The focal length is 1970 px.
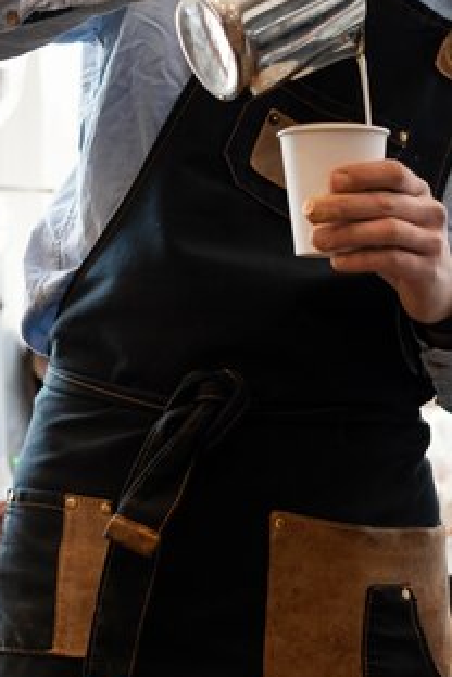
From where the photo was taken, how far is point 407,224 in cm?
126

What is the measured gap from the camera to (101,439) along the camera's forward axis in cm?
140

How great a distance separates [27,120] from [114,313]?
5.21 feet

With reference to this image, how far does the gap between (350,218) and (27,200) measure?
1740 mm

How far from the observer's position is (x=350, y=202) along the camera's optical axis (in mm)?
1227

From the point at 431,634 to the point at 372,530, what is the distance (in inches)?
3.6

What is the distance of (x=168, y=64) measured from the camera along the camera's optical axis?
4.66ft

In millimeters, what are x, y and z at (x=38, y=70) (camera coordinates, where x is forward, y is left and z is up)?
(2945, 283, 403)

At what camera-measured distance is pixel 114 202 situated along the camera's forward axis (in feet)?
4.65

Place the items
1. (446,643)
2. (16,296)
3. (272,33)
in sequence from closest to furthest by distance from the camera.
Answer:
(272,33)
(446,643)
(16,296)

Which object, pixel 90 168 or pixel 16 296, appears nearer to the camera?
pixel 90 168

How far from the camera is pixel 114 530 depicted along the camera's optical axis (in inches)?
53.7

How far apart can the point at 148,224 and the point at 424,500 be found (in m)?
0.30

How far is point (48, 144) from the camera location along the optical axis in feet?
9.72

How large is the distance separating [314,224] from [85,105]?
0.30 metres

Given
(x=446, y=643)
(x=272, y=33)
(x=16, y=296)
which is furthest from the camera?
(x=16, y=296)

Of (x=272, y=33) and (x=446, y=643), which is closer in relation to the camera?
(x=272, y=33)

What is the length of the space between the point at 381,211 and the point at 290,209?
3.7 inches

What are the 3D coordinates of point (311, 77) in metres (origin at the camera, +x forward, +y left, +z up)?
(1.44, -0.06, 0.19)

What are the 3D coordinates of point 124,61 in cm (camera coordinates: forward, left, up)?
(142, 7, 20)

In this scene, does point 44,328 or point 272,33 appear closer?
point 272,33

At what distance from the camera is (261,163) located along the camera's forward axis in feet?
4.66

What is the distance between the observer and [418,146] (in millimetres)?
1470
